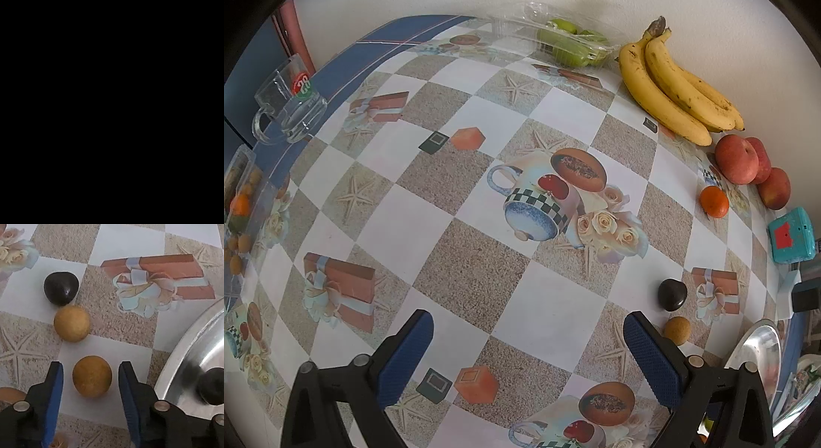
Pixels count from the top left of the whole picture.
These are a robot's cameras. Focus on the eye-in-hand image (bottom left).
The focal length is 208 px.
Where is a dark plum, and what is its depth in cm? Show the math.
Pixel: (61, 288)
Endpoints: (44, 290), (78, 288)
Size in pixels = sqrt((78 - 44)**2 + (290 - 288)**2) = 34 px
Actual size ~ 2.7 cm
Distance from the camera = focal length * actual size / size in pixels = 208 * 2.7 / 34 = 16.5 cm
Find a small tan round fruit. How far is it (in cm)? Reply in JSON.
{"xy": [92, 376], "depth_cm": 12.1}
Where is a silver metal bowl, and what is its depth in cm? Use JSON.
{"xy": [184, 338], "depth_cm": 11.8}
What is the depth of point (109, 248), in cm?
18.7
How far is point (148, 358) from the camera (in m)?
0.146
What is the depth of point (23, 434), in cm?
6.6
